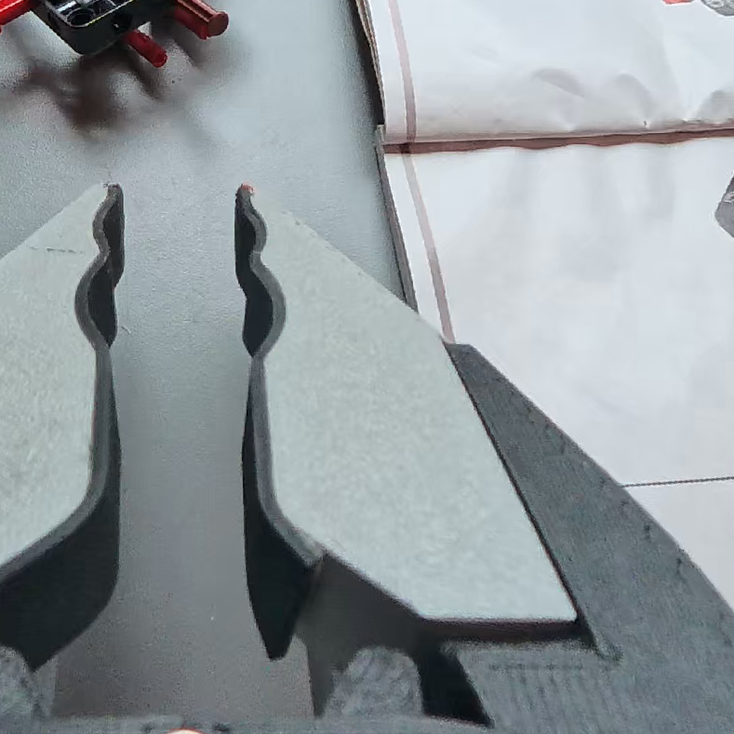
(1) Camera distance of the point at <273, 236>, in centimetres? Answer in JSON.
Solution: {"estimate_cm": 11.5}
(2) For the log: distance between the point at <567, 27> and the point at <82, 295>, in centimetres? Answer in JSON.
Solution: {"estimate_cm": 16.4}
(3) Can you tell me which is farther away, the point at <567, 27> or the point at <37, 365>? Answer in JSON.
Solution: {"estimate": "point at <567, 27>"}
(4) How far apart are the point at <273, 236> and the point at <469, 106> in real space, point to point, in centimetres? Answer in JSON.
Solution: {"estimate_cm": 9.5}
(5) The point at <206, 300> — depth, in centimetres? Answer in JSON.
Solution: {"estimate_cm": 17.0}
